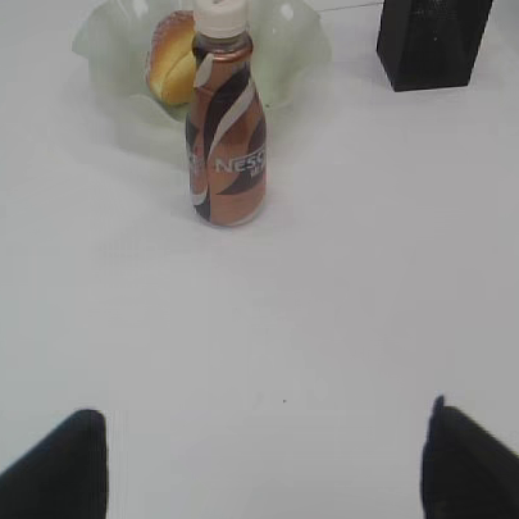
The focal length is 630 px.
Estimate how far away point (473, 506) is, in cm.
9.6
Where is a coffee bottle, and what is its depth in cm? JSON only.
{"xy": [224, 118], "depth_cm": 40.8}
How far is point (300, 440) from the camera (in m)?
0.38
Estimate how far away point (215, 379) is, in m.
0.40
